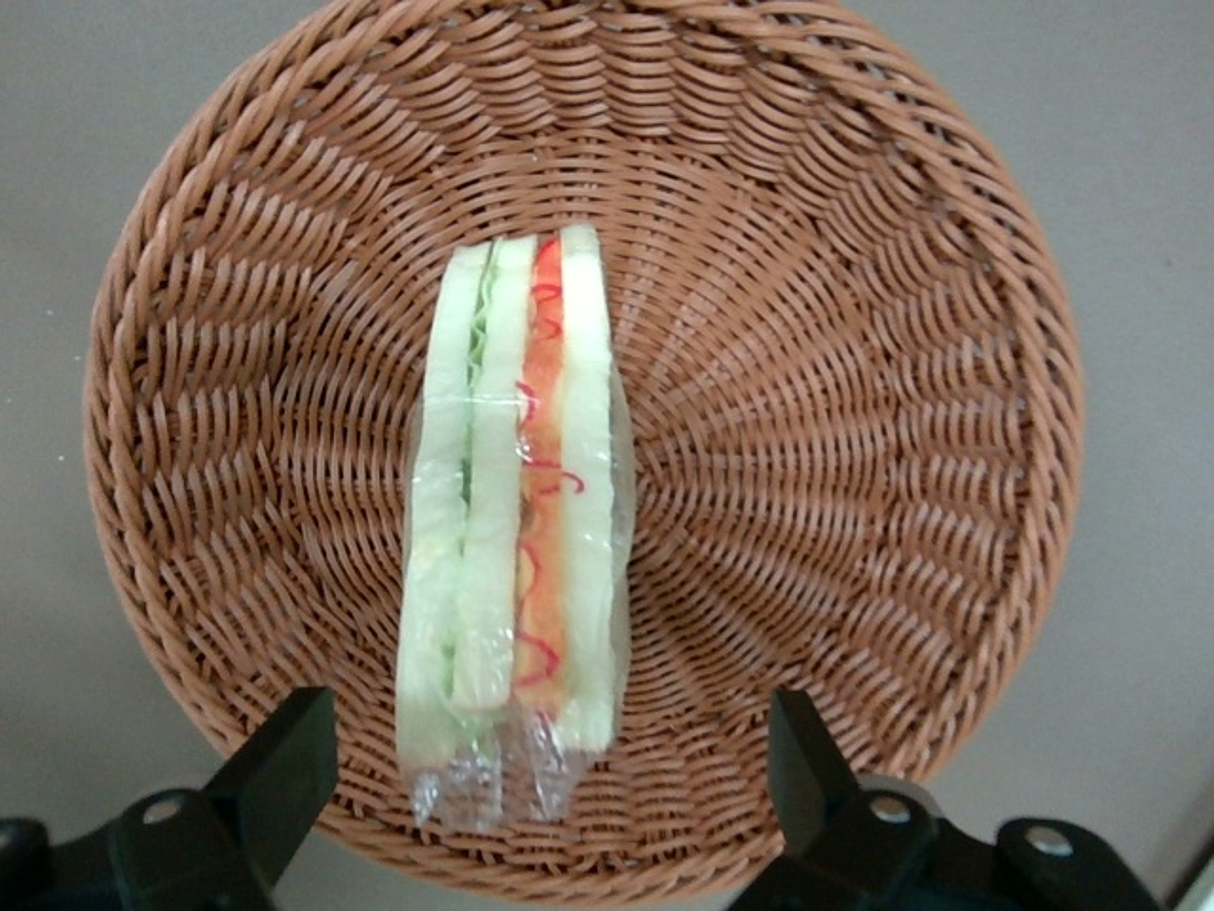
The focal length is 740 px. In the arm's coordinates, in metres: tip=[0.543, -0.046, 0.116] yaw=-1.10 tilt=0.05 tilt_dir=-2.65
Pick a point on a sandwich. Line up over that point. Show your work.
Sandwich: at (509, 501)
Where the gripper would land: (557, 701)
Error right in the picture ≈ -0.012 m
Error up in the picture ≈ 0.041 m
Picture right, in the arm's axes = (cos(yaw), sin(yaw)) = (cos(-1.10), sin(-1.10)) = (0.454, -0.891)
Picture up, in the arm's axes = (-sin(yaw), cos(yaw)) = (0.891, 0.454)
Move = error right · picture right + error up · picture up = -0.012 · (0.454, -0.891) + 0.041 · (0.891, 0.454) = (0.031, 0.029) m
Target = tip + move = (0.543, -0.046) + (0.031, 0.029) = (0.574, -0.017) m
Length of the move = √(0.031² + 0.029²) = 0.042 m
Already lined up (within 0.02 m)? 0.042 ≥ 0.02, so no
